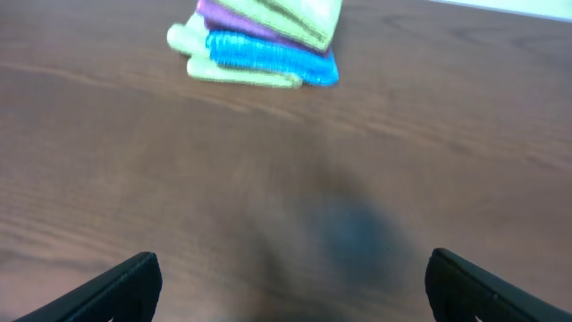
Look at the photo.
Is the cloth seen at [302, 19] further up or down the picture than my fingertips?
Up.
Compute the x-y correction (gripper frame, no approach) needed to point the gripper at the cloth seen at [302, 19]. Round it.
Right: 1 in, up: 3 in.
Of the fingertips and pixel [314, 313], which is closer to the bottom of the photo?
Pixel [314, 313].
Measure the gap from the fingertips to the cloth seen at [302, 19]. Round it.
10 in.
